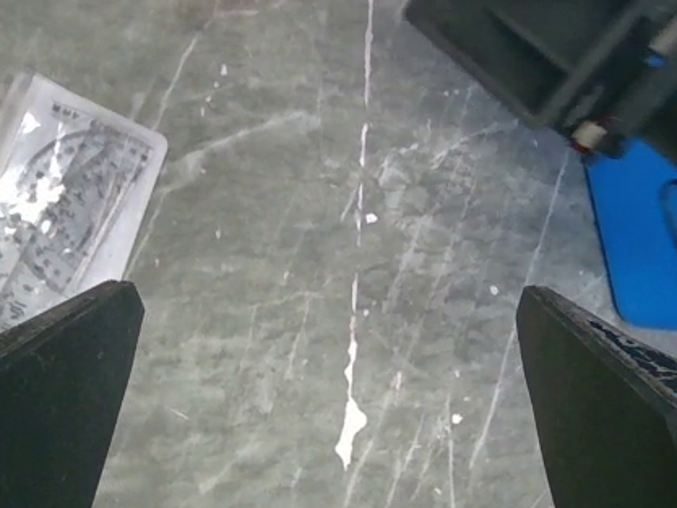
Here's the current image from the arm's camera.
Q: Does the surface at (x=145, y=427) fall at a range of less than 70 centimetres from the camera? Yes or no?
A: Yes
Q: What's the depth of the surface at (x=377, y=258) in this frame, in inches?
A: Somewhere near 17.6 inches.
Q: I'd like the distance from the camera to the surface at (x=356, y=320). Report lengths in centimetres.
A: Maybe 43.2 centimetres.
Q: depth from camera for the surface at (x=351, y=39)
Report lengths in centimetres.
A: Estimated at 46.3 centimetres.
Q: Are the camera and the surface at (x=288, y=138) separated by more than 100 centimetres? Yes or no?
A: No
